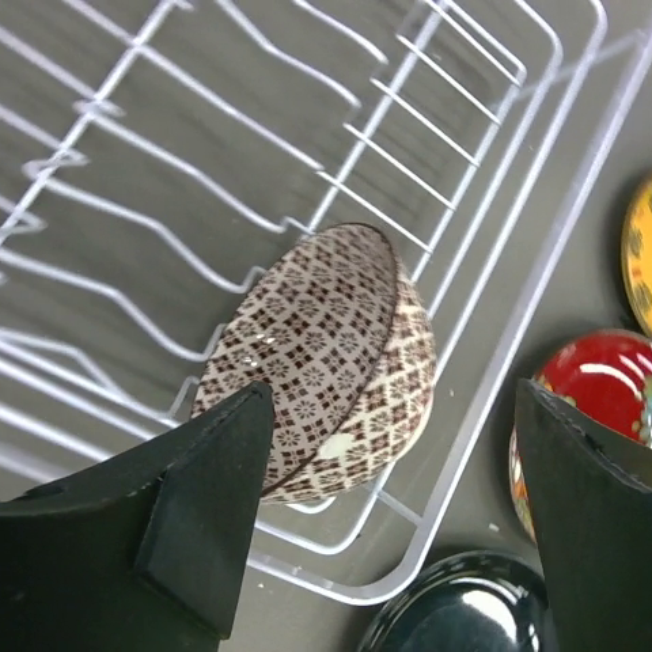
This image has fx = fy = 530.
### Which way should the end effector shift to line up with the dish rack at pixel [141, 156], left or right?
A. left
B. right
A.

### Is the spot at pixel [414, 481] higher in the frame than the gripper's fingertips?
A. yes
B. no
B.

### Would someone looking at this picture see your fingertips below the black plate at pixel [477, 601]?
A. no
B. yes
A.

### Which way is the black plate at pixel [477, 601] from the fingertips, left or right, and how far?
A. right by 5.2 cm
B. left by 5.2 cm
A.

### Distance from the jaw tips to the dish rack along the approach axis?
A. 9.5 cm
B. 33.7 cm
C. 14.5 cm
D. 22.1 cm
C.

